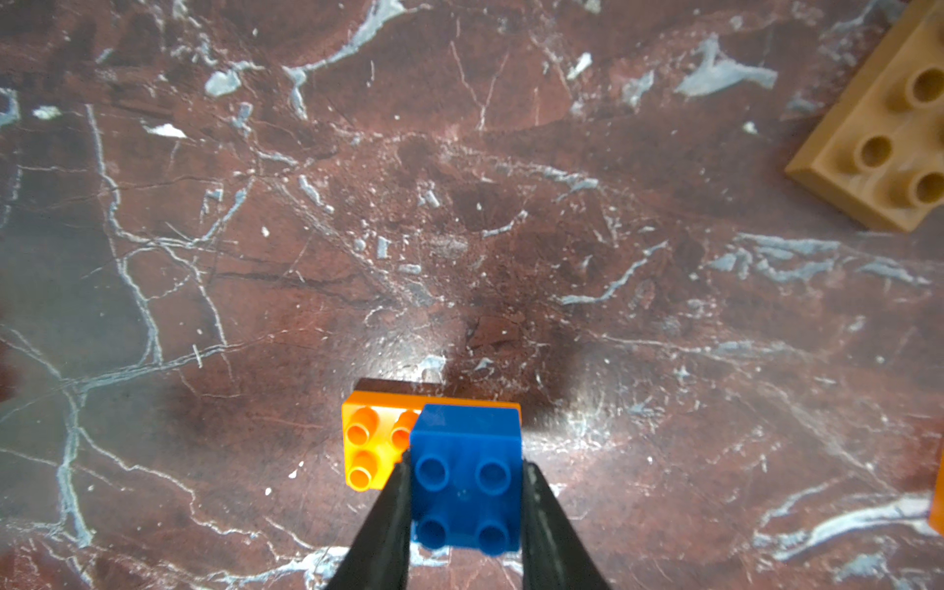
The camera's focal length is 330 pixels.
**Question:** Find the gripper displacement, left-right and up-down in the camera view, that aligns it with the blue lego brick at column 463, row 441. Reply in plain English.
**Answer:** You'd go 0.0 in to the left and 0.4 in up.

**Question:** L/R offset to the orange brick at column 378, row 416 from the tips? Reply in plain English.
**Answer:** From here, 1.2 in to the left.

**Question:** How far should I advance the hand so its fingertips are level with the orange brick at column 378, row 416? Reply in plain English.
**Answer:** 0.9 in or so.

